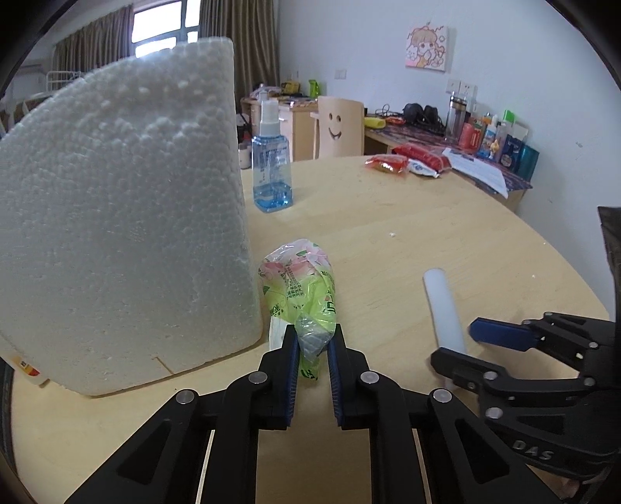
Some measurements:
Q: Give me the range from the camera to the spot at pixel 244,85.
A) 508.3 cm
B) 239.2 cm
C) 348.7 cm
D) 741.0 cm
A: B
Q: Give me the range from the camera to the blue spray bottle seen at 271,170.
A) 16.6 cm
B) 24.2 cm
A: B
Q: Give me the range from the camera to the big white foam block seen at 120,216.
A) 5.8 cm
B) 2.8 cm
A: A
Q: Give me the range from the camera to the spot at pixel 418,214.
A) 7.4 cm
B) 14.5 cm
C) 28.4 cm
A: C
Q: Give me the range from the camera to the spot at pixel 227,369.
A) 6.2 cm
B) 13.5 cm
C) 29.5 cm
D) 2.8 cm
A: B
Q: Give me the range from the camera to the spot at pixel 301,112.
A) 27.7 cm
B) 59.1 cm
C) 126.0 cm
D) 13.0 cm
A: C
